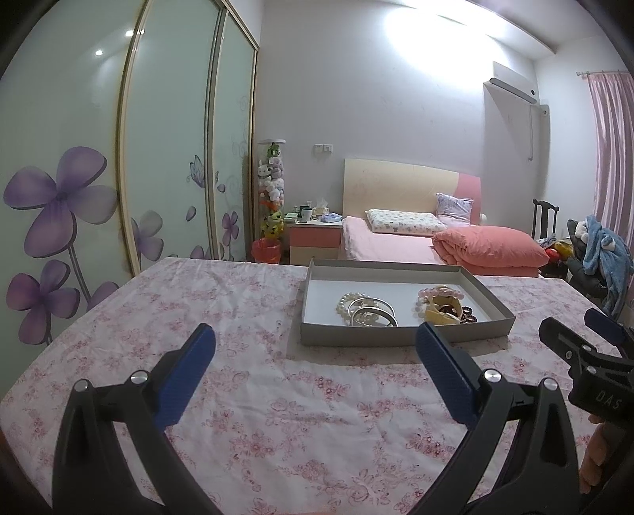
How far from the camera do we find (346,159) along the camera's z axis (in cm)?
213.9

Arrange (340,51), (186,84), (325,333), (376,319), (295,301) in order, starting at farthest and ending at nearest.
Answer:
(340,51), (186,84), (295,301), (376,319), (325,333)

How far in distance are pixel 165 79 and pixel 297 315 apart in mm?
1232

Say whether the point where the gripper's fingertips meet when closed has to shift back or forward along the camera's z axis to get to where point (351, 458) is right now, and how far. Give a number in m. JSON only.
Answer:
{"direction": "forward", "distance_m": 0.019}

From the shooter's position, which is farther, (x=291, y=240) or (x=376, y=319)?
(x=291, y=240)

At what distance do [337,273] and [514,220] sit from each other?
9.667 feet

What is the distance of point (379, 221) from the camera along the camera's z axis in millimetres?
1875

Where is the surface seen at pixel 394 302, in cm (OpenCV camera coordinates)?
(13.1, 7.3, 38.9)

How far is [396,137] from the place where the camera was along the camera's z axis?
80.14 inches

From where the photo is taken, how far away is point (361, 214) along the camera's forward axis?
223.4 cm

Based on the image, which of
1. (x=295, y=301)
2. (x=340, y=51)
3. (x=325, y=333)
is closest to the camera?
(x=325, y=333)

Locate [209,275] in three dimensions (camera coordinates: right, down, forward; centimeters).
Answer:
(-21.8, 3.4, 46.2)

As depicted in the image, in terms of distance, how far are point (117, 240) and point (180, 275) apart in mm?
497

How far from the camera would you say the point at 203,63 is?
1.023m

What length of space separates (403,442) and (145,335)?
1.115 feet

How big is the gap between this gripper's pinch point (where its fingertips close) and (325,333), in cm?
15.9

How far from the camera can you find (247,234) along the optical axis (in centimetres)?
226.5

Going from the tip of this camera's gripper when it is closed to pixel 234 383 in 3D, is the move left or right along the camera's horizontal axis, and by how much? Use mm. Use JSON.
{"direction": "left", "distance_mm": 87}

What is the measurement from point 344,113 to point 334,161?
491 mm

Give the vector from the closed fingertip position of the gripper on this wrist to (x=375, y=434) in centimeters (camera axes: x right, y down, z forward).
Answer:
(5.3, 12.3, 4.1)

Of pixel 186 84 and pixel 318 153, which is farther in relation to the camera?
pixel 318 153

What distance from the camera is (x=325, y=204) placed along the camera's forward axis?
2.262m

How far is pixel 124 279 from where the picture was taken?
0.704 meters

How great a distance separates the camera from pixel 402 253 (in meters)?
1.494

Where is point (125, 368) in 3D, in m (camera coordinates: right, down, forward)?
(-0.232, 0.134, 0.205)

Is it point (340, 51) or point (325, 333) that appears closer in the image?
point (325, 333)

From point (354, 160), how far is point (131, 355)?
2.216 meters
